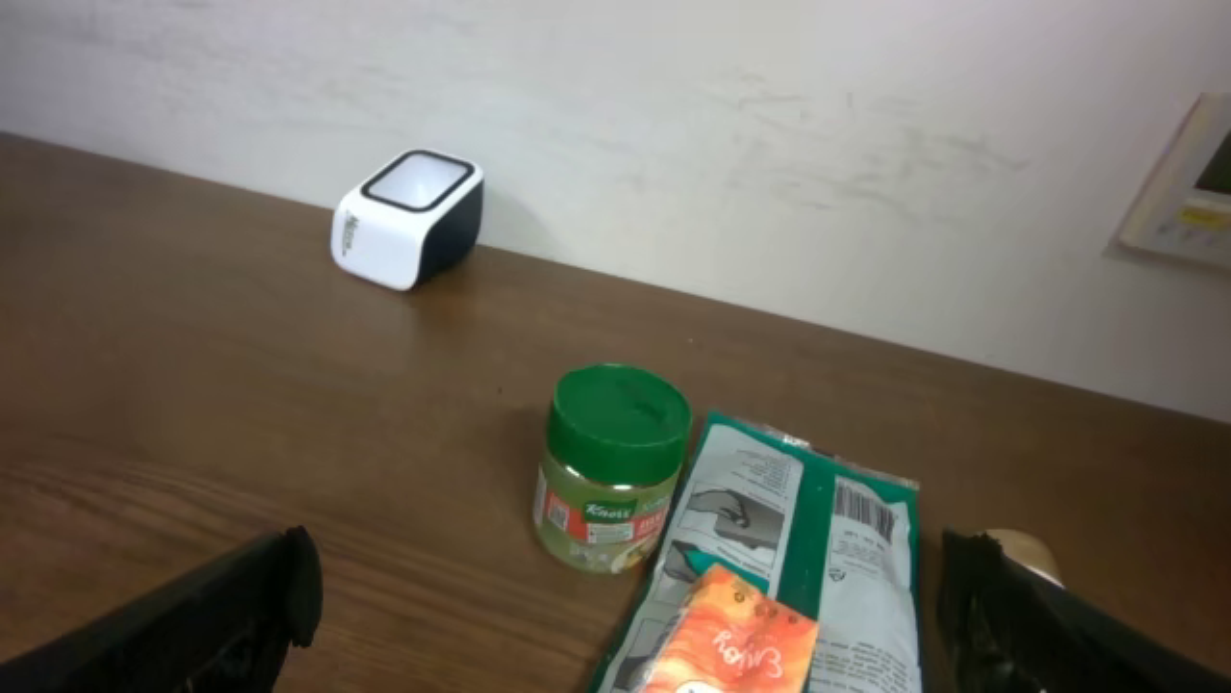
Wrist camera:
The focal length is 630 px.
In this image, the depth of the green jar at (622, 416) is roughly 27.5 cm.
The actual length of the green jar at (622, 416) is close to 9.8 cm.
The span of the green jar at (622, 416) from edge to edge is 5.9 cm.
By my estimate, the green packet at (793, 516) is 33.9 cm from the camera.
